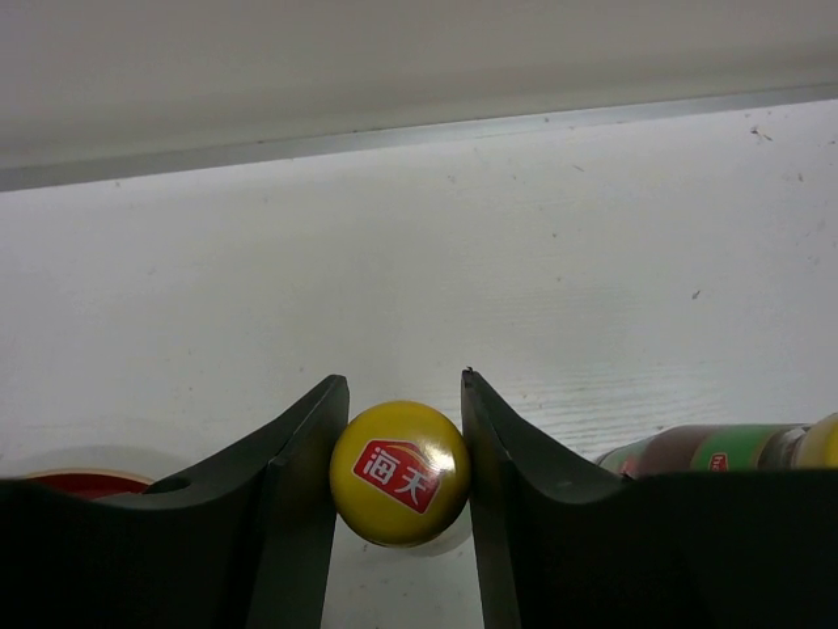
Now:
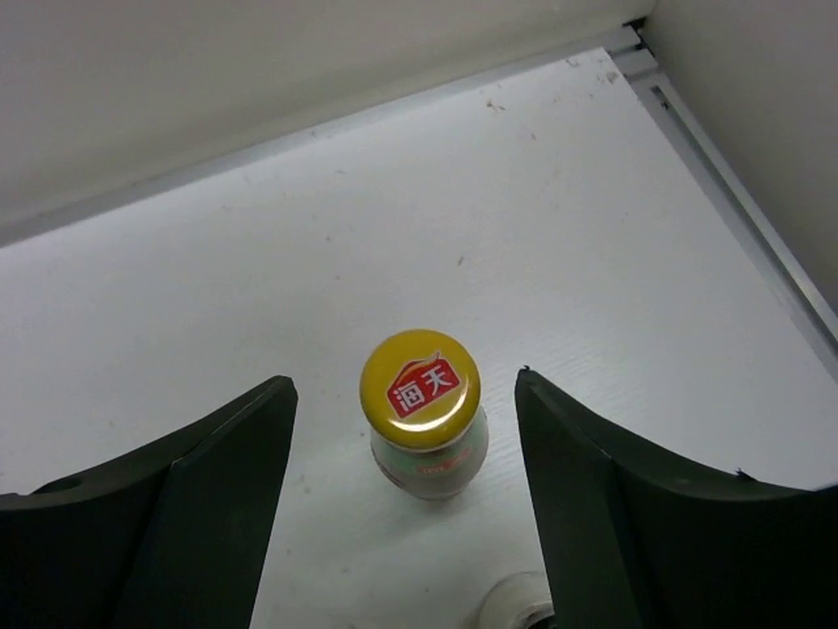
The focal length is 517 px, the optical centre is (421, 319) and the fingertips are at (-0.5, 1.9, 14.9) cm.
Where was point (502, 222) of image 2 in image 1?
[750, 264]
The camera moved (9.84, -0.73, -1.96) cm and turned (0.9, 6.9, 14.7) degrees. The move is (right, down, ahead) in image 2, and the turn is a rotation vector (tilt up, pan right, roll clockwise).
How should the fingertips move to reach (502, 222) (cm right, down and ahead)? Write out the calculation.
Match in image 1: (750, 264)
Lens distortion: small
With the camera's turn undone = (750, 264) rotated by (-0.9, -6.9, -14.7) degrees = (647, 207)
Disparity in x = 647 - 502 = 145 px
Pixels from centre = 647 - 421 = 226 px
Depth = (focal length * move right - pixels from centre * move ahead) / disparity = (517 * 9.84 - 226 * (-1.96)) / 145 = (5087.28 - (-442.96)) / 145 = 5530.24 / 145 = 38.1 cm
Right of the camera = (x - centre x) * depth / focal length = (502 - 421) * 38.1 / 517 = 6.0 cm
Down from the camera = (y - centre y) * depth / focal length = (222 - 319) * 38.1 / 517 = -7.1 cm
Offset = (right, down, depth) - fingertips = (6.0, -7.1, 38.1) - (-0.5, 1.9, 14.9) = (6.5, -9.0, 23.2) cm
Between the fingers? no
